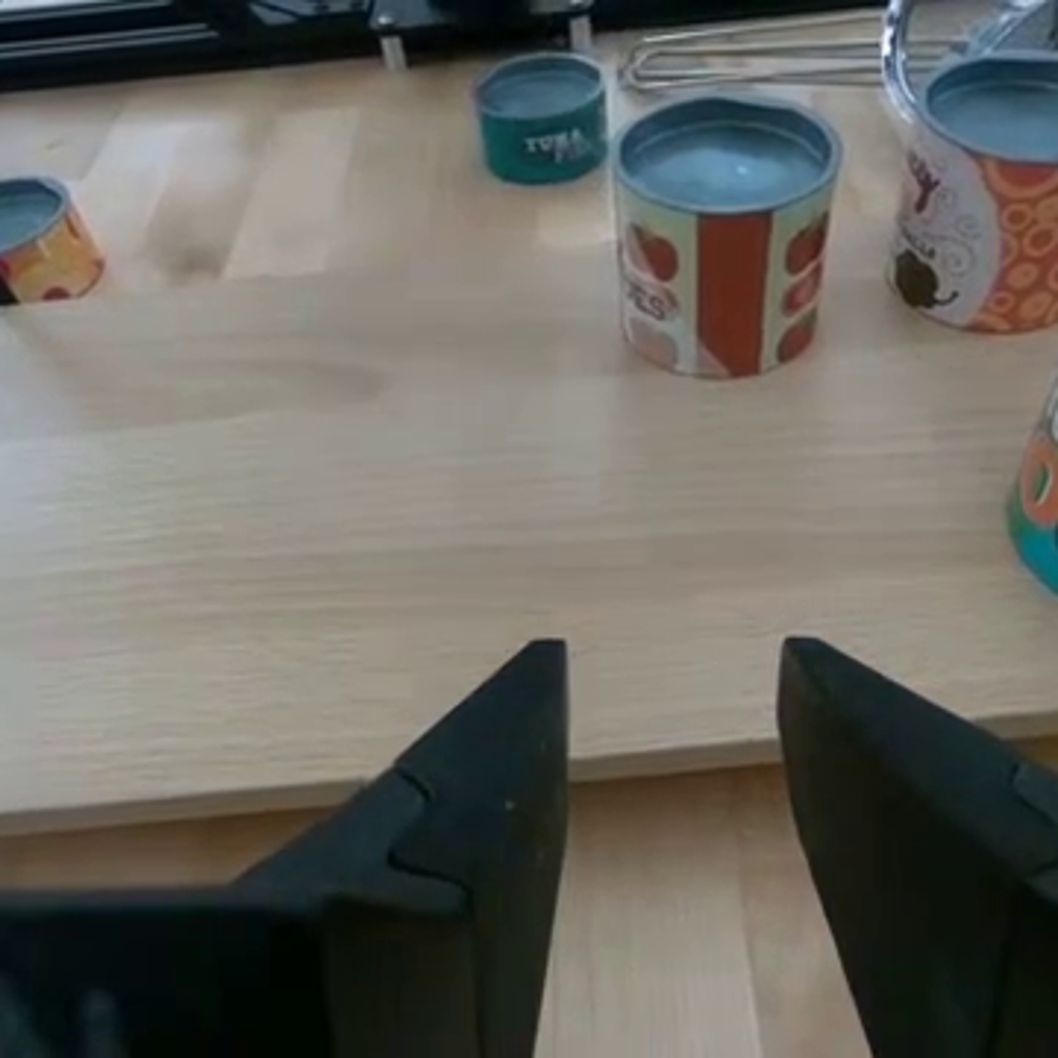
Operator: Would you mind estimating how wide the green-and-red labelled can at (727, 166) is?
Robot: Approx. 5.8 centimetres
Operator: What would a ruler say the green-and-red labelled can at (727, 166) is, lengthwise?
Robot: Approx. 8.4 centimetres
